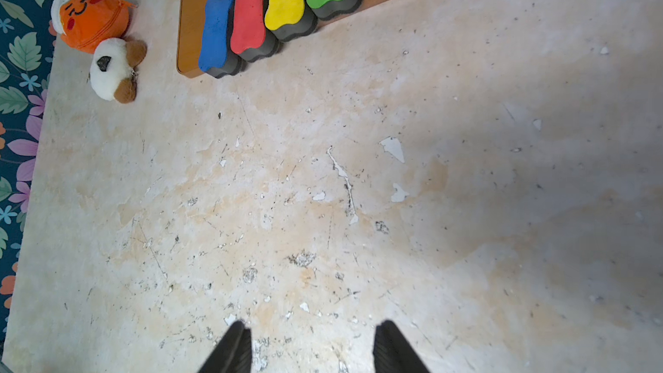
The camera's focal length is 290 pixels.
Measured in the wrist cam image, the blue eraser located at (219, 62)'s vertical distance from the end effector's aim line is 5.5 cm up.
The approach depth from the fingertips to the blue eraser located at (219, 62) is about 20.3 cm.
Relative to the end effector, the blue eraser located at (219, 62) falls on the left.
